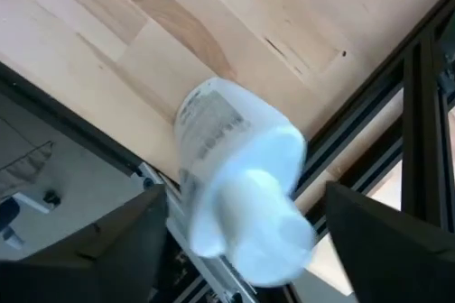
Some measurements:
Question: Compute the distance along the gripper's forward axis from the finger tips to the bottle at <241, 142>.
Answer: 7 millimetres

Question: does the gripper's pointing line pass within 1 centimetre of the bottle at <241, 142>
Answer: no

